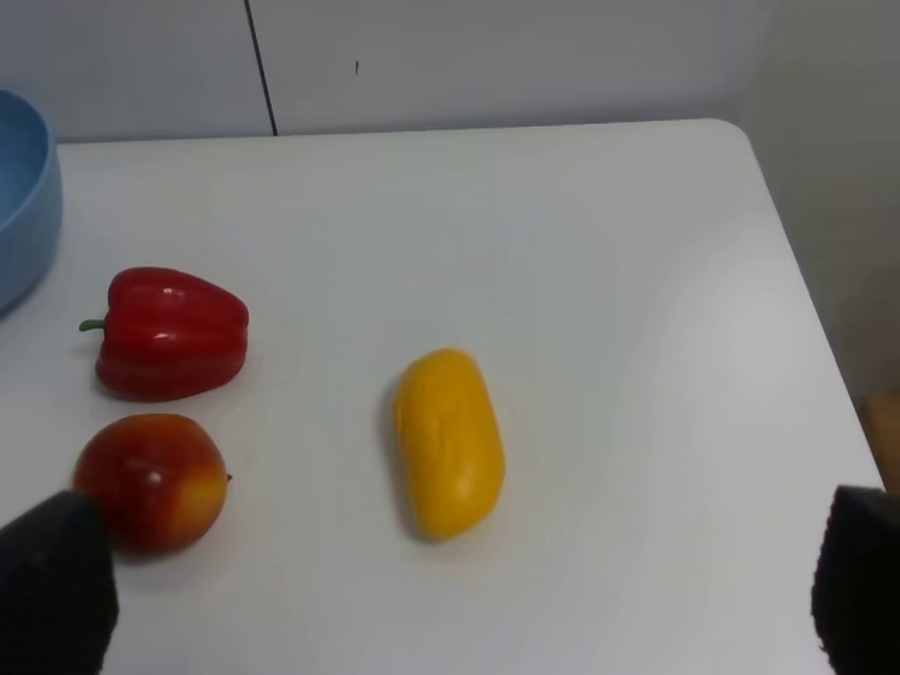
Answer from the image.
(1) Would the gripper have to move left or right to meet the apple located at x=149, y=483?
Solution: left
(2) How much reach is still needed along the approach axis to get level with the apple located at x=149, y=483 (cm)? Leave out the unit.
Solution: 27.6
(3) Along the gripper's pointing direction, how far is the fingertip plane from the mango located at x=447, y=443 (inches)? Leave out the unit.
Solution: 12.4
